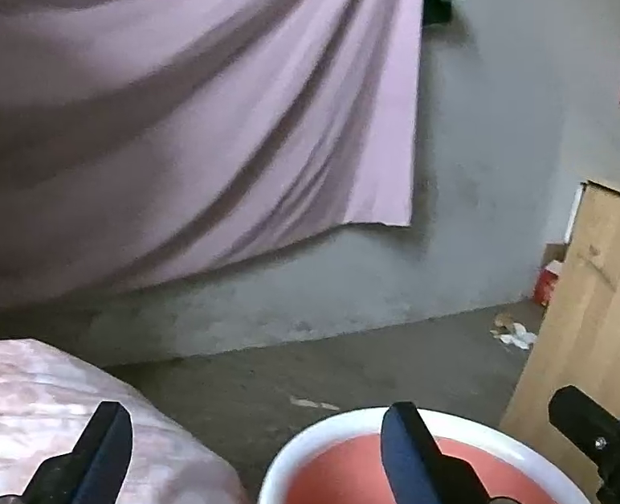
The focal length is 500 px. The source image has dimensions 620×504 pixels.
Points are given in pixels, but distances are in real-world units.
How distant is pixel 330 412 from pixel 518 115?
1353 millimetres

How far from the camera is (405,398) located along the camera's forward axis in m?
1.344

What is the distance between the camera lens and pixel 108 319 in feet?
3.643

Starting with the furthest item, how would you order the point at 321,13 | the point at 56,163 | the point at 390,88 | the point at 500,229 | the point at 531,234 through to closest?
the point at 531,234, the point at 500,229, the point at 390,88, the point at 321,13, the point at 56,163

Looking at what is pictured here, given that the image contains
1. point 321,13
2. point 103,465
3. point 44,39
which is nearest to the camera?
point 103,465

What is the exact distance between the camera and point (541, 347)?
3.135ft

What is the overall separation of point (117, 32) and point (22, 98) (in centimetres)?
23.2

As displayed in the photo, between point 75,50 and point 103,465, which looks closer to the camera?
point 103,465

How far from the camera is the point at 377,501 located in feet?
1.337

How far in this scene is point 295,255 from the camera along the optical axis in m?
1.372

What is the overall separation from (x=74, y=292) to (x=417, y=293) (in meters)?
1.184

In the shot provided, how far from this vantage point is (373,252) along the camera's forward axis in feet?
5.076

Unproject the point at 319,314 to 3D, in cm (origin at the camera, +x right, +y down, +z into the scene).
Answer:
(2.9, 19.2, 151.0)

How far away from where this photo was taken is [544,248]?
226.5 centimetres

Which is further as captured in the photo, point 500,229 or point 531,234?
point 531,234

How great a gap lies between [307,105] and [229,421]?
2.565 feet

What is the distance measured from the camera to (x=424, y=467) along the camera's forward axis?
3.58 inches

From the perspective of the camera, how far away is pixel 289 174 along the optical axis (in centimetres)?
120.4

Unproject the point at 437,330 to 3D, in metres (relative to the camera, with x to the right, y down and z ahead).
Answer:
(0.481, 0.288, 1.794)

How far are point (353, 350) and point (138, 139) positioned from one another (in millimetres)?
924

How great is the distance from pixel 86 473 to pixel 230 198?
107.8 centimetres

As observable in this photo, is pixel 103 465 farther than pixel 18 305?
No

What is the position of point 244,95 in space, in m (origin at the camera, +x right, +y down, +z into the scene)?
(-0.142, -0.357, 1.077)
